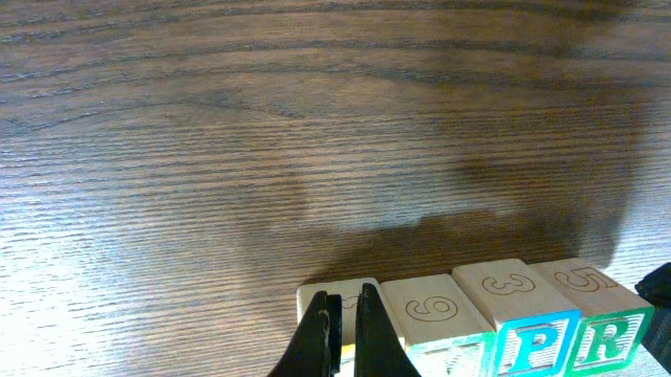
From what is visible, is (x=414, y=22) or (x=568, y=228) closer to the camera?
(x=414, y=22)

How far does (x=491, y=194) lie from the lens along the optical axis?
0.407 ft

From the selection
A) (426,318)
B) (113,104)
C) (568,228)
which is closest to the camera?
(113,104)

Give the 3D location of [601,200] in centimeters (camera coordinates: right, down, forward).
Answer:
(10.7, 0.5, 13.5)

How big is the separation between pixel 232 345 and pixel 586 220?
0.489 ft

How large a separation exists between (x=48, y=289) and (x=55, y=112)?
0.187 ft

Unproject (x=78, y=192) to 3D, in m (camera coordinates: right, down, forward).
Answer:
(-0.074, 0.001, 0.097)

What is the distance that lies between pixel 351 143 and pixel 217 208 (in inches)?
1.84

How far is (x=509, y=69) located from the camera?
4.25 inches

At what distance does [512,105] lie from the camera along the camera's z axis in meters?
0.113

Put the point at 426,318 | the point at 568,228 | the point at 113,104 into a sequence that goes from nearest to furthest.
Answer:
the point at 113,104
the point at 426,318
the point at 568,228

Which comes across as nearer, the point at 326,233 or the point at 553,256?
the point at 326,233

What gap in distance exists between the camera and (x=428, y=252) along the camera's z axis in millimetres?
128

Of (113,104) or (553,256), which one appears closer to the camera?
(113,104)

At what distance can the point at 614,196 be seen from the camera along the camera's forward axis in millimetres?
136

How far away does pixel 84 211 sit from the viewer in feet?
0.326

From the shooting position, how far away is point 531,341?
112 millimetres

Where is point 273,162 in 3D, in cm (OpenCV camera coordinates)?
(-1.9, -0.8, 10.5)

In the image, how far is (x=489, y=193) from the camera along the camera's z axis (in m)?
0.124

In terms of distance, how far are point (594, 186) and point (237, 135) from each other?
135 millimetres

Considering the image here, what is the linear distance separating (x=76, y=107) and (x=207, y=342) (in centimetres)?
8.9

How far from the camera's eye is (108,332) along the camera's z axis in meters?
0.116

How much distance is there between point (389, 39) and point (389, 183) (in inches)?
1.76
